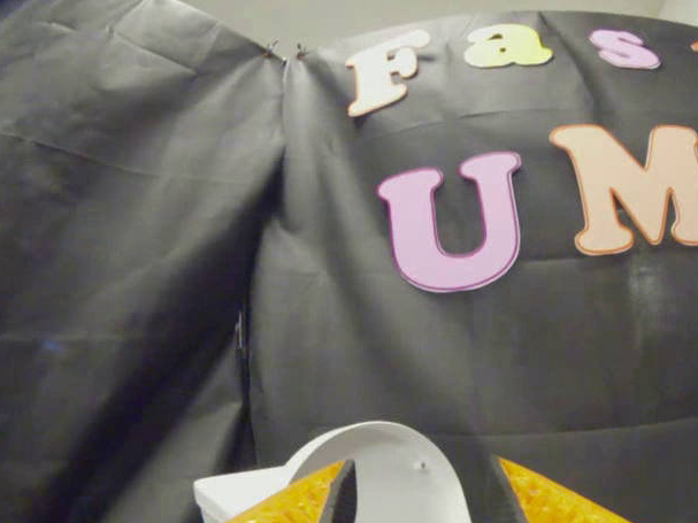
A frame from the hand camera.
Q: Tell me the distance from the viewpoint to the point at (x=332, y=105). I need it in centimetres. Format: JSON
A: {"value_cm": 99.2}
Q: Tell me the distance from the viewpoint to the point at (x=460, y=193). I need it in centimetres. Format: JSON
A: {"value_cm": 71.4}
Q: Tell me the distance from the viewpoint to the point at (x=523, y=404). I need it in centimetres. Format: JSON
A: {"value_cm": 54.7}
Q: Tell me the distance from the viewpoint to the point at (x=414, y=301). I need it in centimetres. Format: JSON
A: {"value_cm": 70.2}
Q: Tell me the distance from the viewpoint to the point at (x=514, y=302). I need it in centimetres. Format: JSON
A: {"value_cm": 60.5}
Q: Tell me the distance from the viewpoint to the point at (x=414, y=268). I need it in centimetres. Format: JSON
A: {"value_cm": 71.9}
